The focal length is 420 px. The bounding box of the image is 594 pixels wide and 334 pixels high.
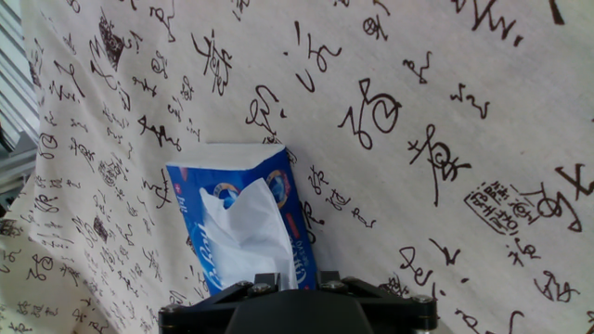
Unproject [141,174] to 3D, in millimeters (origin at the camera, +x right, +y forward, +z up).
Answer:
(-153, 405, -2)

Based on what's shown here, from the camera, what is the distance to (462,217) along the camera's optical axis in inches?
9.36

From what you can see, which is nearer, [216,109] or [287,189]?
[287,189]

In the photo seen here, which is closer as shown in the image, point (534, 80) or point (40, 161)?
point (534, 80)

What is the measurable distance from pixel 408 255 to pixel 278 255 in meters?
0.084

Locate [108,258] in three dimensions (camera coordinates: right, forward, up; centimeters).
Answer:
(-27.0, 59.1, -12.0)

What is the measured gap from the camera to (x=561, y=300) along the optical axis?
222 mm

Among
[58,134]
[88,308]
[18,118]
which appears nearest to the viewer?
[58,134]

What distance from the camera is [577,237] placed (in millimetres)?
205

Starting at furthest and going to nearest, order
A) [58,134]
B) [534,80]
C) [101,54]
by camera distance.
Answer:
[58,134], [101,54], [534,80]

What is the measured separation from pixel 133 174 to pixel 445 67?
0.349 metres

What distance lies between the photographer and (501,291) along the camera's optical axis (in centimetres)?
24.2

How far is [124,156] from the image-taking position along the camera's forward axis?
0.441 meters

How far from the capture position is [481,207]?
229mm

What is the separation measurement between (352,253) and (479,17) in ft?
0.570

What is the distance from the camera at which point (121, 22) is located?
1.110 feet

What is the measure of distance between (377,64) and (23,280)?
2.265ft

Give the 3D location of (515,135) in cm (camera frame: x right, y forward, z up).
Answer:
(10.4, 20.3, 1.8)

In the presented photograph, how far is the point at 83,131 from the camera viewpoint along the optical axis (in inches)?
18.52

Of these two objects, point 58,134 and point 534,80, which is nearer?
point 534,80

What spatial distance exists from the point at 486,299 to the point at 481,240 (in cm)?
4.0

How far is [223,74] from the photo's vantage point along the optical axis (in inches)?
11.97

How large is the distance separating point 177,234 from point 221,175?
0.594ft
